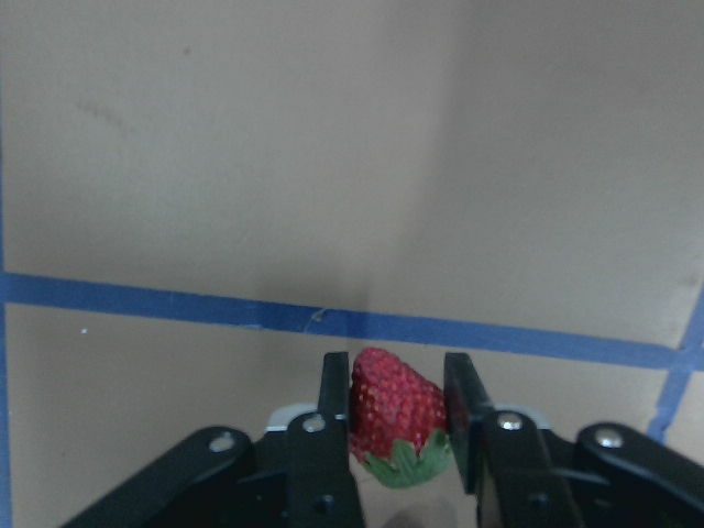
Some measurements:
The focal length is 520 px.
Query: Need depth of the strawberry from the camera. Answer in centimeters.
Result: 14.1
Query: How far from the camera would you say the spot at pixel (454, 309) is? Answer in centimeters.
Result: 17.3
